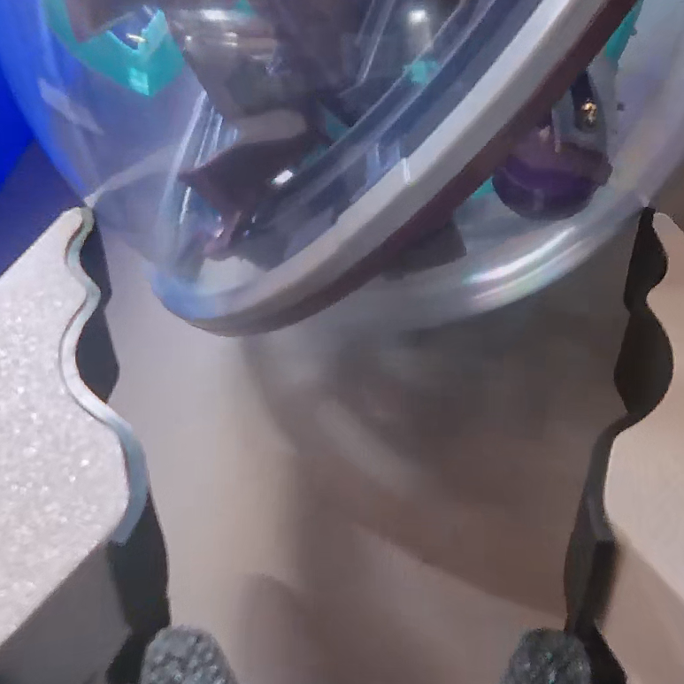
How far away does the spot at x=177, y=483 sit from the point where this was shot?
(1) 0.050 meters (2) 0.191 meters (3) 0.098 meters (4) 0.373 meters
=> (2)
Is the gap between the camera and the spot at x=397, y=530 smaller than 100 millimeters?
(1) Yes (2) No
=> (2)
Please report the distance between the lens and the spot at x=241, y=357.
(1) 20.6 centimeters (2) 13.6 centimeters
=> (1)
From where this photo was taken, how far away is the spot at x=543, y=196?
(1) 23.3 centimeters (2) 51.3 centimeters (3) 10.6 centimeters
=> (3)
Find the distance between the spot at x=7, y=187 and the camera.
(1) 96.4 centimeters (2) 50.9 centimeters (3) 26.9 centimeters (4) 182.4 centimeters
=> (3)
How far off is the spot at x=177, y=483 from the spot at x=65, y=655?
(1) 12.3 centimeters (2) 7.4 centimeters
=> (1)
